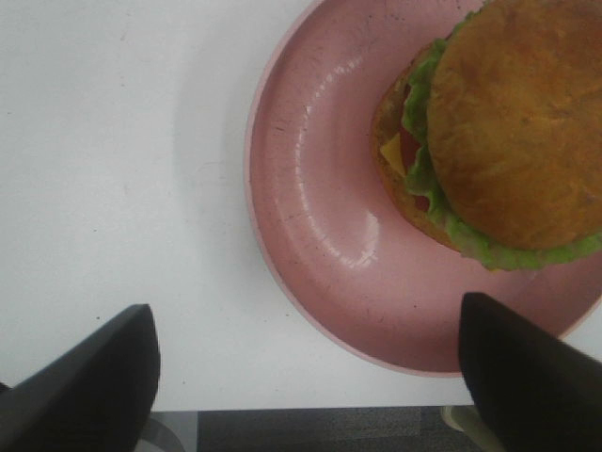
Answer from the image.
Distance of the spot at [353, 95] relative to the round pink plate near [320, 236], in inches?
The vector from the round pink plate near [320, 236] to the spot at [353, 95] has a length of 3.0 in.
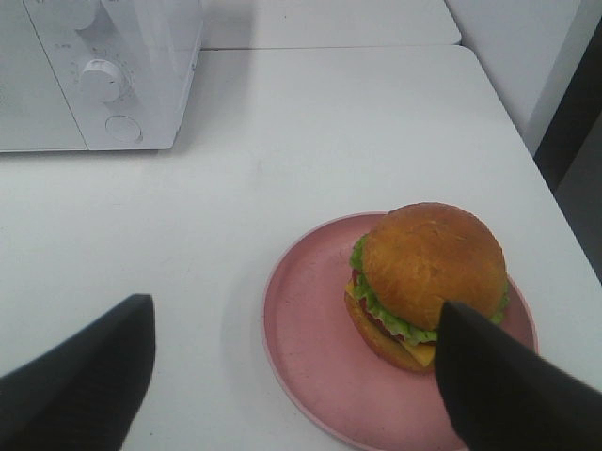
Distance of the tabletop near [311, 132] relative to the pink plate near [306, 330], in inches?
The vector from the pink plate near [306, 330] to the tabletop near [311, 132] has a length of 10.5 in.
